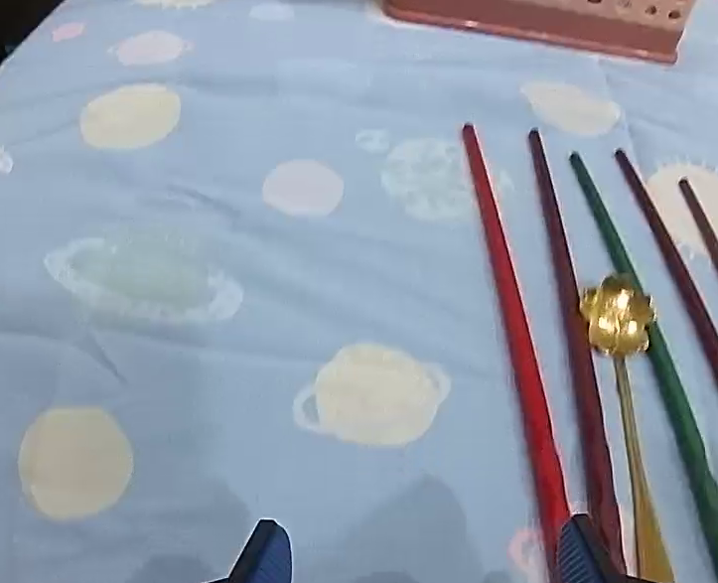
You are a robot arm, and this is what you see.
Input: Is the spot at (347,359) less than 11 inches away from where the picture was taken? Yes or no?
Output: Yes
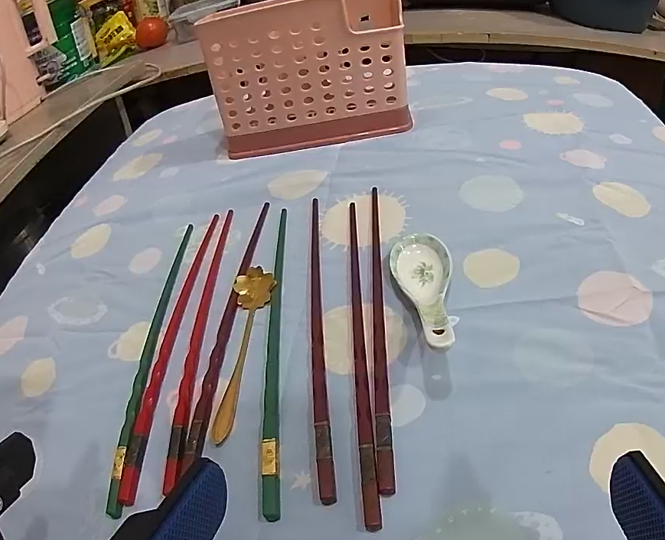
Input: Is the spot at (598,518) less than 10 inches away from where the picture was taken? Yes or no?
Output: Yes
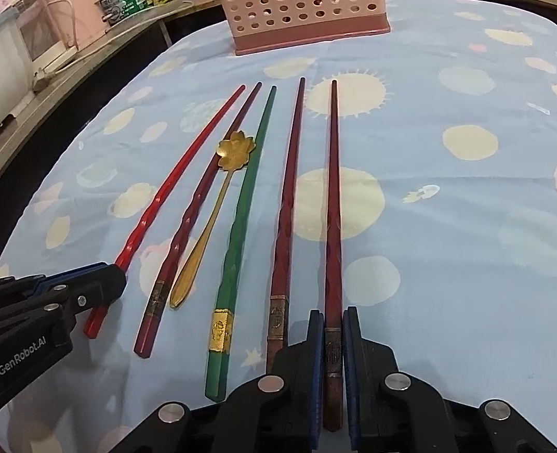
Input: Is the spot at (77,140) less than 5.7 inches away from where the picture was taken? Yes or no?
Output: No
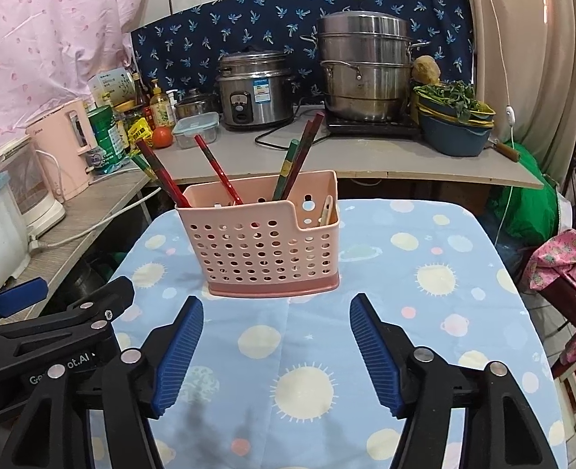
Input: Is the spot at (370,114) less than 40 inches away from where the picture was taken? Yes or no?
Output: Yes
